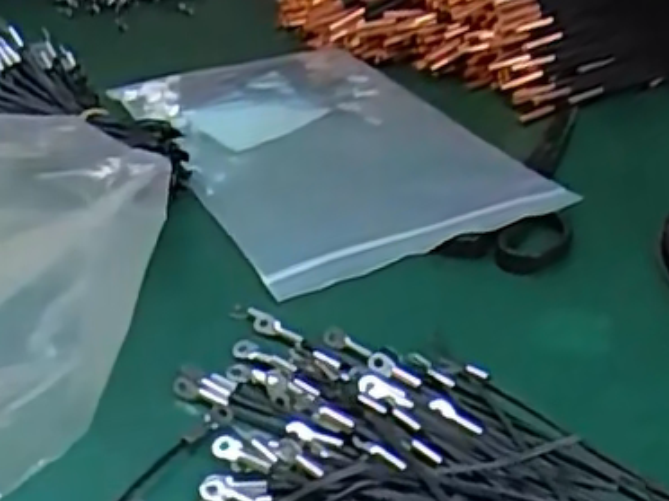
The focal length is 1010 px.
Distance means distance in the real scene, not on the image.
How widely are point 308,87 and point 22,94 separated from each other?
0.545 feet

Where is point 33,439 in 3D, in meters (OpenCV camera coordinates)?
(-0.085, 0.054, 0.281)

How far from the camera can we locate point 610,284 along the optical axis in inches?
17.16

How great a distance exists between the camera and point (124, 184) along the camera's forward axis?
0.445m

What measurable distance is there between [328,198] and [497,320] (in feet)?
0.398

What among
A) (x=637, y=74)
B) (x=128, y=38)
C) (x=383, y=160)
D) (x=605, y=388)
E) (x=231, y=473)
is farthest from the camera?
(x=128, y=38)

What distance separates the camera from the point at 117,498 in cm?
33.1

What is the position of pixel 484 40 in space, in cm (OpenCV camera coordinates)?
(8.7, -12.2, 60.0)

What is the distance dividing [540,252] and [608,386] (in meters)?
0.085

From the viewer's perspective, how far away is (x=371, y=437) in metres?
0.355

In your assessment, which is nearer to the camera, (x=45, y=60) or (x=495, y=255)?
(x=495, y=255)

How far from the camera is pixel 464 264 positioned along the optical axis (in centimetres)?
44.9

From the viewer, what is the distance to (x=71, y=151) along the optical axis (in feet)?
1.460

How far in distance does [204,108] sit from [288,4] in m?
0.146

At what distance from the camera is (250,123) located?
571 mm

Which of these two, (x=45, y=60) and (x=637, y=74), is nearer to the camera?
(x=45, y=60)

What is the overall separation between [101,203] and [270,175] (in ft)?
0.371

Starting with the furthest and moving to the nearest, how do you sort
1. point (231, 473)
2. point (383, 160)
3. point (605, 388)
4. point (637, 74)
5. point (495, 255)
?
point (637, 74) > point (383, 160) > point (495, 255) > point (605, 388) > point (231, 473)

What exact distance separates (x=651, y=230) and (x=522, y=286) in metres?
0.087

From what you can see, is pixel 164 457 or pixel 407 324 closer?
pixel 164 457

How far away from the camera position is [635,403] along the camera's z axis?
38.1cm

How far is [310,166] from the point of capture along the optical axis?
1.773ft

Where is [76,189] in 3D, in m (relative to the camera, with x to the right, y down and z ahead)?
(-0.117, -0.028, 0.454)
